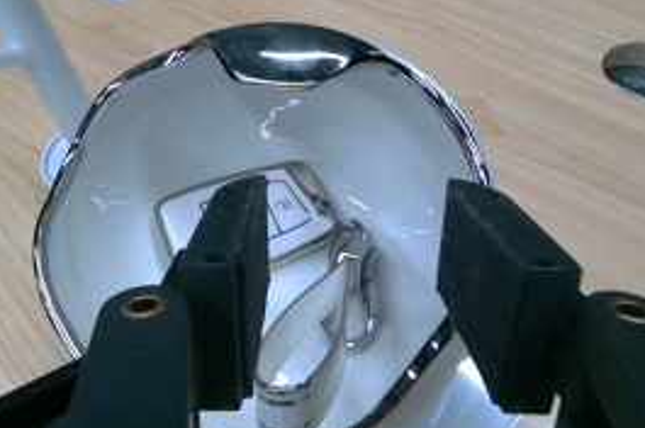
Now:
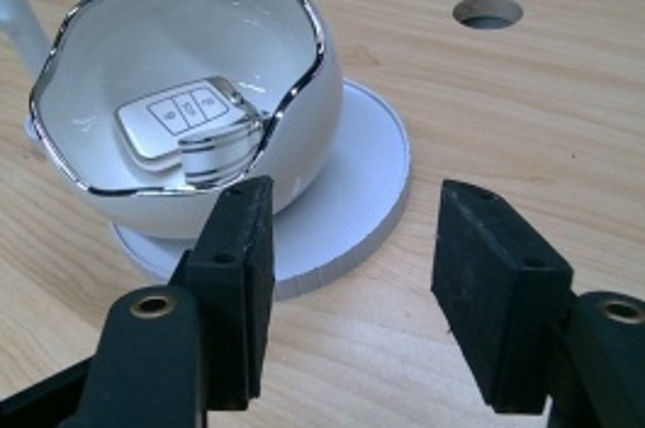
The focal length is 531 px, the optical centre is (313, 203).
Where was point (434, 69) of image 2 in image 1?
[576, 155]
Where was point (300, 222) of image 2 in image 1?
hidden
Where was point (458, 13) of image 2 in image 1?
[607, 62]
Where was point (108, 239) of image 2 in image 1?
hidden
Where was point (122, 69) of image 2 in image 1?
[172, 150]
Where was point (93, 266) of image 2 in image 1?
hidden
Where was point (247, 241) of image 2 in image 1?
on the gripper
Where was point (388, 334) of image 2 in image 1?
out of view
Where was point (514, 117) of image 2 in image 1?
out of view
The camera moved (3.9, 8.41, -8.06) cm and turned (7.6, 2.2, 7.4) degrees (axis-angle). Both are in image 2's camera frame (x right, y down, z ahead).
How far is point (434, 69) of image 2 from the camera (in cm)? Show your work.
In image 1: (576, 155)
Lens distortion: small
With the camera's turn undone = (576, 155) rotated by (-7.6, -2.2, -7.4) degrees = (546, 194)
Parallax in y = 194 - 69 = 125 px
Pixels from centre = 194 - 203 = -9 px
Depth = (focal length * move down - pixels from centre * move ahead) / parallax = (531 * 8.41 - (-9) * (-8.06)) / 125 = (4465.71 - 72.54) / 125 = 4393.17 / 125 = 35.1 cm
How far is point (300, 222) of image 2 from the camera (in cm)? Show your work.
In image 1: hidden, so can't triangulate
Estimated depth ~ 25.9 cm
